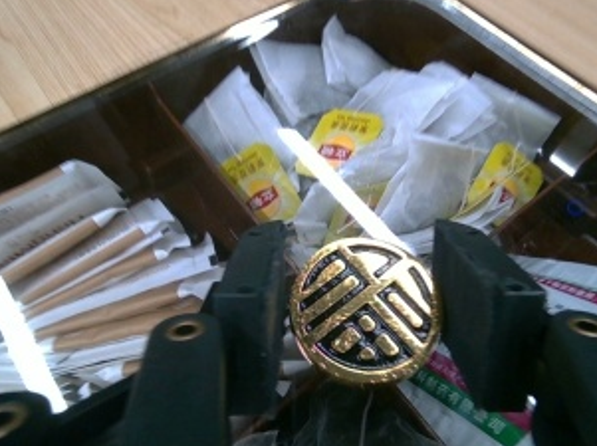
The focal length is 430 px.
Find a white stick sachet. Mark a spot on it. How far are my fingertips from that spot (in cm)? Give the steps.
Where the fingertips would meet: pixel (356, 248), depth ≈ 11.2 cm
White stick sachet: pixel (354, 64), depth ≈ 19.2 cm
Forward = object depth − fingertip depth = 19.2 − 11.2 = 8.0 cm
Right of the fingertips ≈ 0.5 cm
Down from the fingertips ≈ -7.8 cm
Distance = √(forward² + right² + down²) = √(8.0² + 0.5² + (-7.8)²) = 11.2 cm
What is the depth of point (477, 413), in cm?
11.3
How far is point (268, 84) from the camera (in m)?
0.176
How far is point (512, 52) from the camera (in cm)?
17.3
